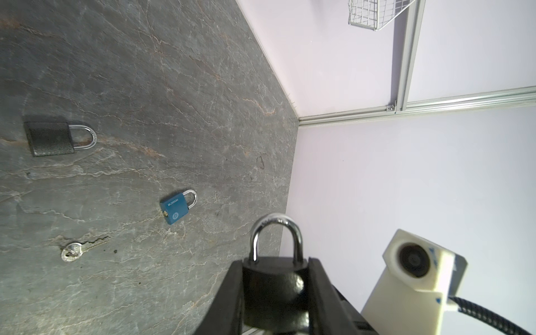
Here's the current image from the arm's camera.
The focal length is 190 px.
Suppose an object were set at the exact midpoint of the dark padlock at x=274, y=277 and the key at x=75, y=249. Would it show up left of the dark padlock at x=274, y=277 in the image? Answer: yes
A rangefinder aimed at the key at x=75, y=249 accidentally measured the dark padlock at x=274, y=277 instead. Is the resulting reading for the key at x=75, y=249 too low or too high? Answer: too low
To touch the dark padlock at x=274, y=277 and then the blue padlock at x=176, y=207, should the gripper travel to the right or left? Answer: left
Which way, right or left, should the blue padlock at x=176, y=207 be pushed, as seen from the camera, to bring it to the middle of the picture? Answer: right
